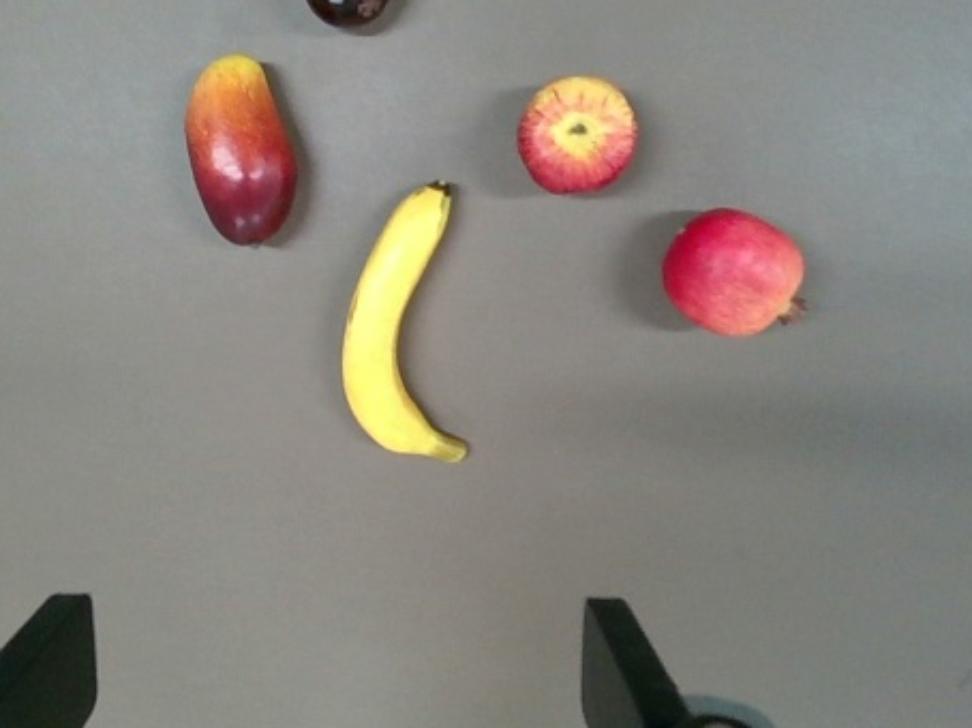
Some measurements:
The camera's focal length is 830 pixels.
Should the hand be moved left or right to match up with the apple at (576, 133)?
Right.
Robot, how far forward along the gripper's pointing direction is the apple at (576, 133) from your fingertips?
33.8 cm.
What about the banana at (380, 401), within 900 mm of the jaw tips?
Yes.
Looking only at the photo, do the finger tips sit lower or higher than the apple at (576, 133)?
Lower.
